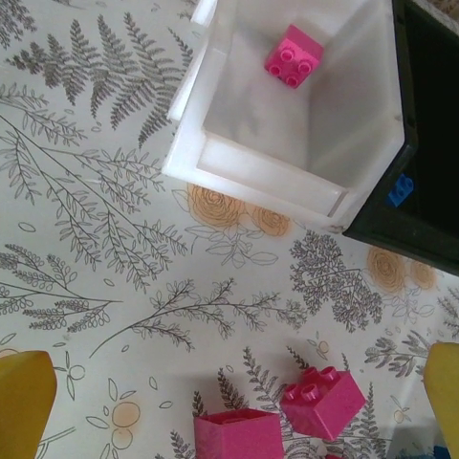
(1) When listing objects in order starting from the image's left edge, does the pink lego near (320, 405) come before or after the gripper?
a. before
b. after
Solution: b. after
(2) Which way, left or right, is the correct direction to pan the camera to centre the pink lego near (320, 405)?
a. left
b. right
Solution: b. right
